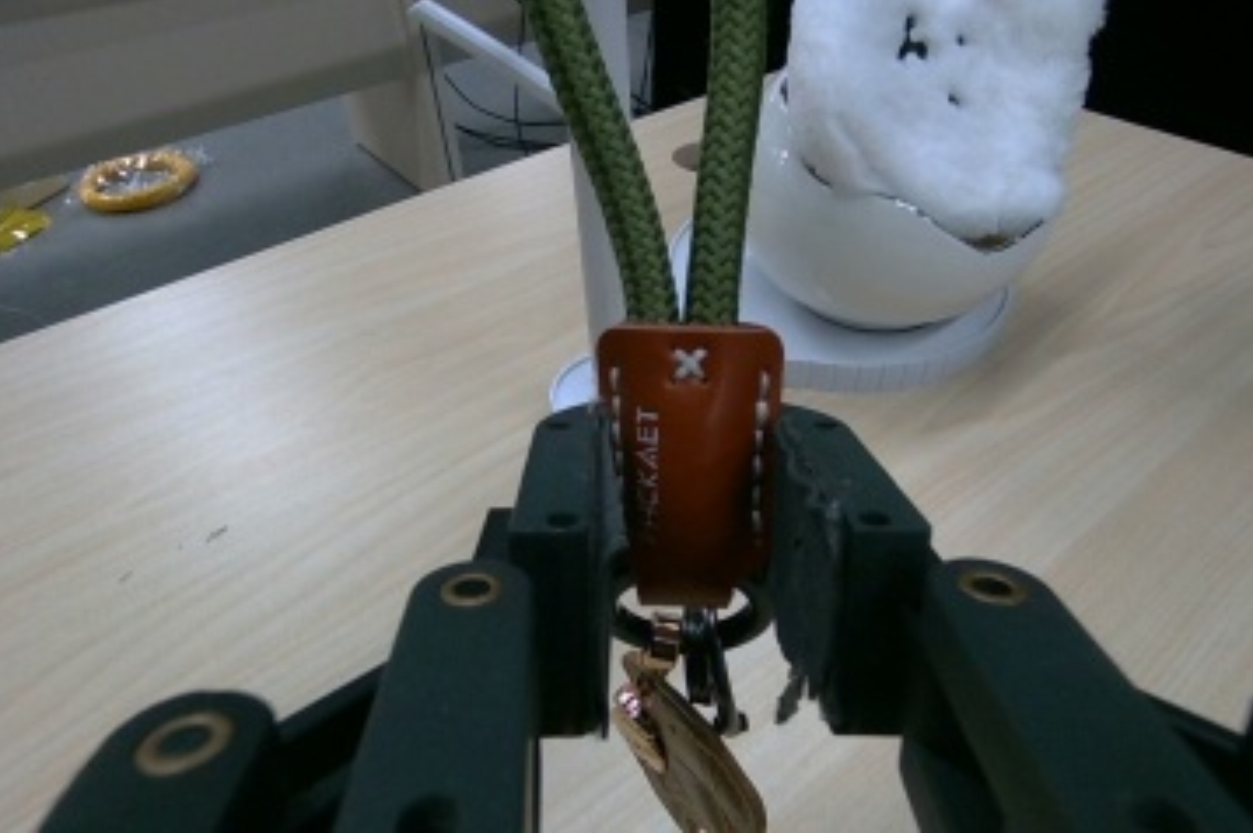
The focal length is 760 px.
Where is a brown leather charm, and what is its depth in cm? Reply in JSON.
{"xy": [684, 376], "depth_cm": 9.6}
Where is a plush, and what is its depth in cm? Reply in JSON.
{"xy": [939, 78], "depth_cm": 29.4}
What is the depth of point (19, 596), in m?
0.269
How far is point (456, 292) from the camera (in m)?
0.404
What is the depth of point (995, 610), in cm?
6.7
